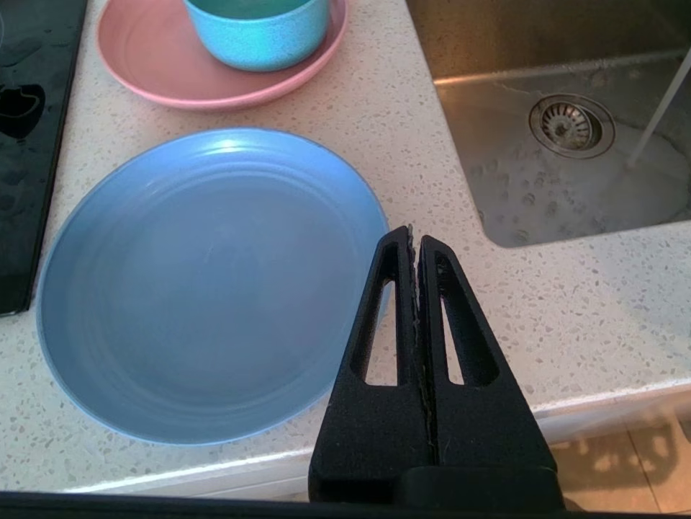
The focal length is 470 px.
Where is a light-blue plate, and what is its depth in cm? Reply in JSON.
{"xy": [208, 264], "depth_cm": 29.9}
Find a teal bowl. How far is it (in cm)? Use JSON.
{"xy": [263, 34], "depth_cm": 33.7}
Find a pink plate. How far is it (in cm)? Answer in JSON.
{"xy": [157, 58], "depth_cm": 38.7}
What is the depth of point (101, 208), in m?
0.303
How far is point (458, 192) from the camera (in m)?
0.330
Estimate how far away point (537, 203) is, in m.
0.602
